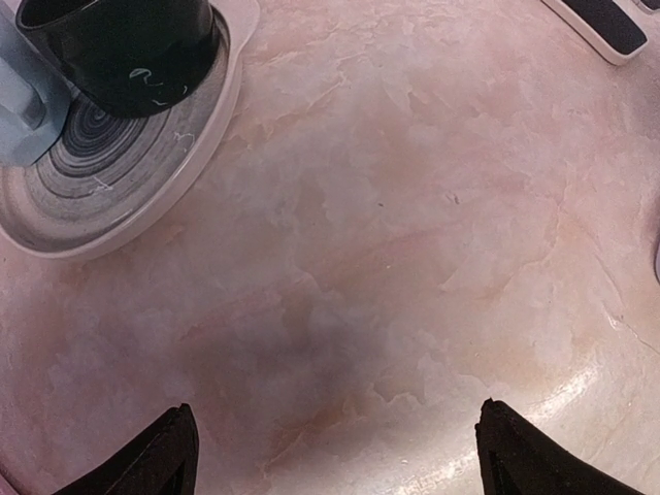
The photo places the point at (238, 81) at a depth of 0.17 m.
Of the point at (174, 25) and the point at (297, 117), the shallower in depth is the point at (174, 25).
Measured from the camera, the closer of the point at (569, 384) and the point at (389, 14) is the point at (569, 384).
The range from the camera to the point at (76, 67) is 0.12 m.
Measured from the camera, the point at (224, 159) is 0.18 m away.
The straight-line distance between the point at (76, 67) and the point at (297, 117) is 0.12 m.
